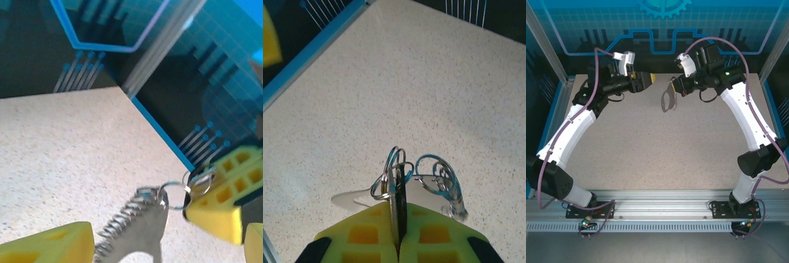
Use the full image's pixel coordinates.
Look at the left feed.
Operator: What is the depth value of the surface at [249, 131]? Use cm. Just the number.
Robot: 70.3
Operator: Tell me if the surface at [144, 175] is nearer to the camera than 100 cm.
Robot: Yes.
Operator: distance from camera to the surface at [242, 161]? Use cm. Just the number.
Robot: 18.2
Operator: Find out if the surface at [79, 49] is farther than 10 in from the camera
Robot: Yes.
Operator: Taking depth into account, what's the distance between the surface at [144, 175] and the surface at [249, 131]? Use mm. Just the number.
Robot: 309
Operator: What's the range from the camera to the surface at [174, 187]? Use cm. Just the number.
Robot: 70.6
